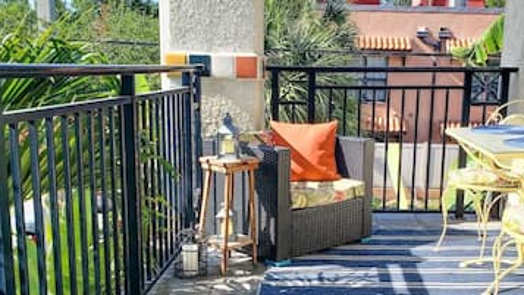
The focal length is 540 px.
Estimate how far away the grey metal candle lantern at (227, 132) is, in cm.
297.3
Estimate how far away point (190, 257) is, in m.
2.855
